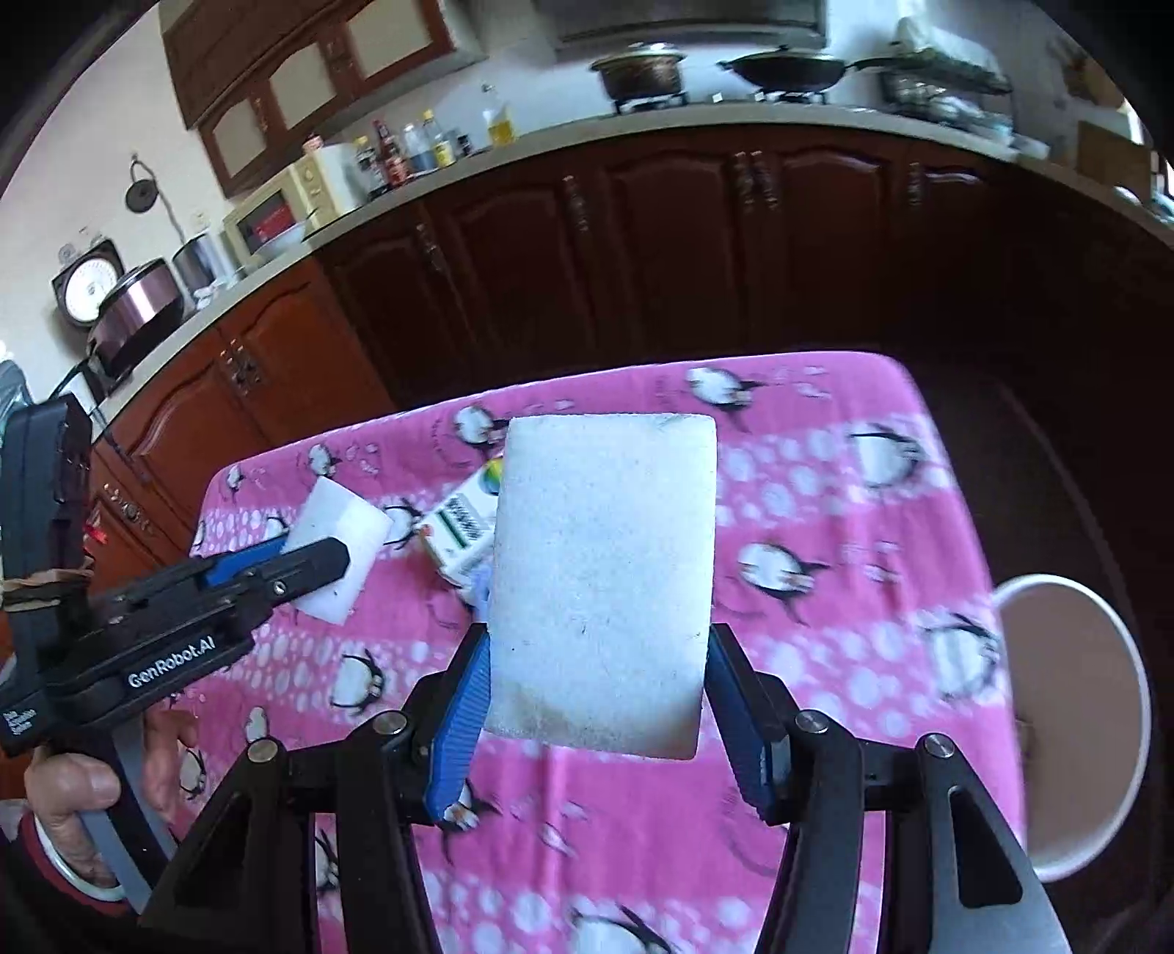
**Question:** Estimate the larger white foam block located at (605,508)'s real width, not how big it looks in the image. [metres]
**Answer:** 0.052 metres

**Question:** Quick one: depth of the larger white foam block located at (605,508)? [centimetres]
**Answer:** 10.7 centimetres

